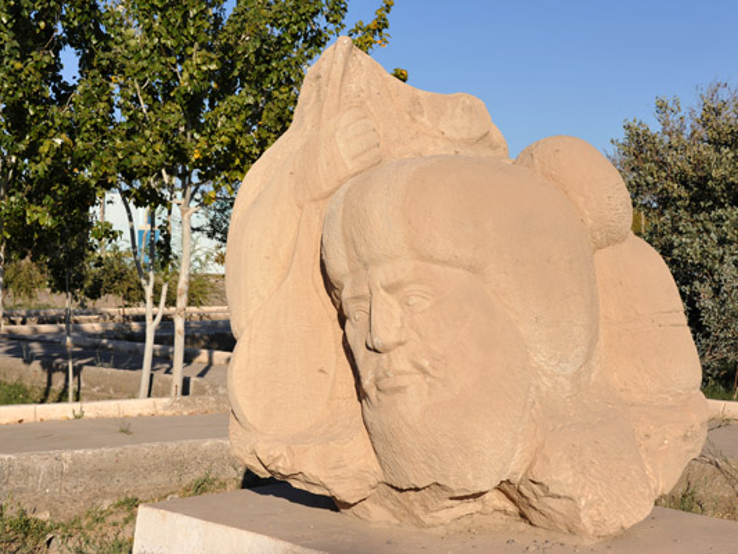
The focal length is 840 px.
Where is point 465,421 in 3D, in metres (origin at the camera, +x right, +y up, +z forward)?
(0.39, -0.58, 3.36)

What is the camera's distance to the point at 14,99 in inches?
317

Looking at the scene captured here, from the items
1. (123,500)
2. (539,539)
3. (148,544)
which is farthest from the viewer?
(123,500)

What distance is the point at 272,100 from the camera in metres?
9.01

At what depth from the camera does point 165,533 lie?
14.5ft

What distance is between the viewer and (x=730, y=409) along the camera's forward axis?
8.66 meters

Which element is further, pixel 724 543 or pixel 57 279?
pixel 57 279

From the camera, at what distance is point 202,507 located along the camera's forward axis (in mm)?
4517

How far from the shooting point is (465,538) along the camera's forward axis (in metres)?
3.77

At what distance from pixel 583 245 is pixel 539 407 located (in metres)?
0.76

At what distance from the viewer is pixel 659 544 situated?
3.77 metres

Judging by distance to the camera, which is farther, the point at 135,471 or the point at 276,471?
the point at 135,471

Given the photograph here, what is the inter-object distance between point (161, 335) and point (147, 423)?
1033 cm

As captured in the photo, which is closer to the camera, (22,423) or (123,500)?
(123,500)

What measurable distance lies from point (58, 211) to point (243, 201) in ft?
16.8

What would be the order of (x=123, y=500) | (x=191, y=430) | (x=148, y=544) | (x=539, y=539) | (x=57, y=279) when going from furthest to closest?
(x=57, y=279) → (x=191, y=430) → (x=123, y=500) → (x=148, y=544) → (x=539, y=539)

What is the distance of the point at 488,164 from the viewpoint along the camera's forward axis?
3765mm

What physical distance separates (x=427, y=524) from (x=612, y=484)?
86 centimetres

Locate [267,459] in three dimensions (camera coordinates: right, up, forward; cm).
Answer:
(-46, -83, 383)

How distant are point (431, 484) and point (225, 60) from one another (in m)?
6.76

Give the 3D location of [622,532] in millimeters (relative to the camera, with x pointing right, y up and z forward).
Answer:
(1175, -1184, 3878)

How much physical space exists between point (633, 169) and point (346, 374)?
8.52 m

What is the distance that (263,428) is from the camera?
13.0ft
